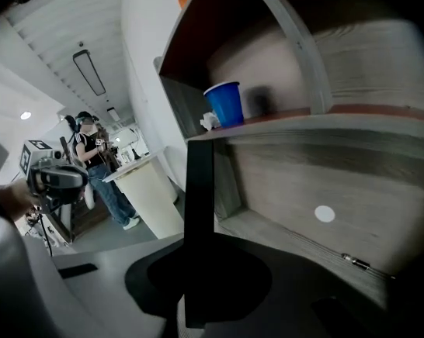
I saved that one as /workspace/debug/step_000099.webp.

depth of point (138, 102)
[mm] Looks like 1555 mm.
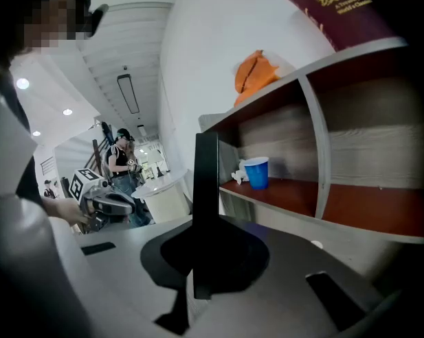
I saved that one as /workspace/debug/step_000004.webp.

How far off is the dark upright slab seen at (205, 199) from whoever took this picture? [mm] Approximately 96 mm.
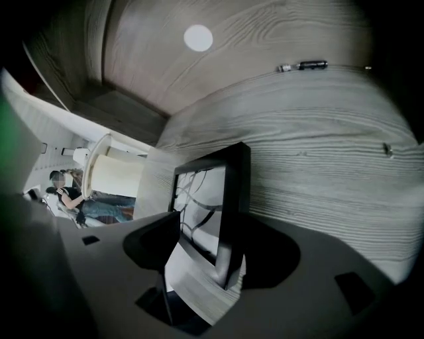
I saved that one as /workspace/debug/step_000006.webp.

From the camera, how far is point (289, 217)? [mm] That's 74 mm.
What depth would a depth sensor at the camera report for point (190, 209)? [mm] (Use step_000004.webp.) Roughly 1699 mm from the viewpoint.
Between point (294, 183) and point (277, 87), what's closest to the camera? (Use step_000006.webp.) Looks like point (294, 183).
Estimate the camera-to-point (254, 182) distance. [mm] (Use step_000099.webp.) The depth is 373 mm.
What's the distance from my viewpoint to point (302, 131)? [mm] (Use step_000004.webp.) About 196 mm from the camera.
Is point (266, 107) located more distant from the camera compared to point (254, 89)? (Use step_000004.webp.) yep
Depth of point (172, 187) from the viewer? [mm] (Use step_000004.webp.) 823 mm from the camera.
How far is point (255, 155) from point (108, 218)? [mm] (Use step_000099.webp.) Roughly 2766 mm.
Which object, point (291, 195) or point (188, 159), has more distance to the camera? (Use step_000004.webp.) Point (188, 159), I'd say.
